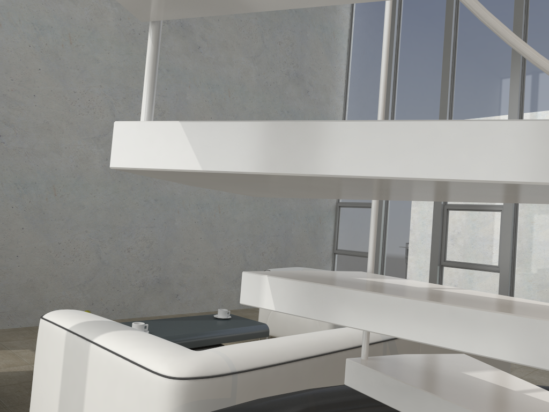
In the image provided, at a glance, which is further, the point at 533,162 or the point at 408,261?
the point at 408,261

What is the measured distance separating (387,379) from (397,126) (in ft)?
2.22

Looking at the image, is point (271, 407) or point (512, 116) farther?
point (512, 116)

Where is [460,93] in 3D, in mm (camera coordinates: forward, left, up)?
(6546, -2565, 1546)

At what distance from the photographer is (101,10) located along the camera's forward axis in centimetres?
489

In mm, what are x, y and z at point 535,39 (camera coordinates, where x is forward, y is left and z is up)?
(5939, -3258, 2079)

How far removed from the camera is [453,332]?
0.63 m

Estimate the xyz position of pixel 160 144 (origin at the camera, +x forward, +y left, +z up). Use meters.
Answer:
(0.57, 0.14, 0.07)

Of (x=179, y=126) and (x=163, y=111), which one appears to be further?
(x=163, y=111)

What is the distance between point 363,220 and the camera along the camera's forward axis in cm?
746

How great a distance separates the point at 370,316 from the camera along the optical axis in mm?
709

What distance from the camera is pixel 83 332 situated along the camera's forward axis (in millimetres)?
1590

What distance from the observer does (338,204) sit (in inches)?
307

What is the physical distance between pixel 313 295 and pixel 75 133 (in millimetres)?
4528

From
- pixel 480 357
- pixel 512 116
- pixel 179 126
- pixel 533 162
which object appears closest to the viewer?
pixel 533 162

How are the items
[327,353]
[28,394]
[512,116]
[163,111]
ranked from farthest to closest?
[512,116]
[163,111]
[28,394]
[327,353]

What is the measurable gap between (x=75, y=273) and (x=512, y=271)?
16.5 feet

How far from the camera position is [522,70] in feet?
19.6

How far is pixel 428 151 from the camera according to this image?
18.2 inches

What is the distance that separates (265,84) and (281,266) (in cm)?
259

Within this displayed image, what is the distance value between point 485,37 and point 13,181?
5.96 meters

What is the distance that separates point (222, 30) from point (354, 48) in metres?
2.75

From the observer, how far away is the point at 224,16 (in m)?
6.05
